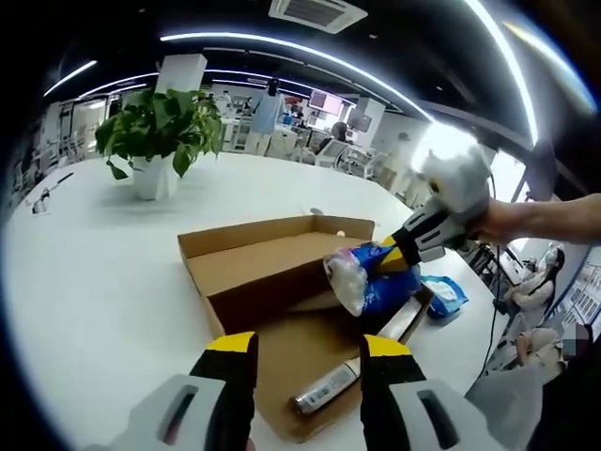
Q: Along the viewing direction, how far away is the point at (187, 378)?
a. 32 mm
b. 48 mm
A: b
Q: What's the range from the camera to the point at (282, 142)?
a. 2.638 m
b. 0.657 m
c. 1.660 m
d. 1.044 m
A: a
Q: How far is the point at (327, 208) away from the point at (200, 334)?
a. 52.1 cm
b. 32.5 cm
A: a
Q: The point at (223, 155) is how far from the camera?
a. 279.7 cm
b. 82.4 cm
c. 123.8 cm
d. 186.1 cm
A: b
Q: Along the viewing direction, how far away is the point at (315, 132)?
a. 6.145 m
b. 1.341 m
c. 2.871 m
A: c
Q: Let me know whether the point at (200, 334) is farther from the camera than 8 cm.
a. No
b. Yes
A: b
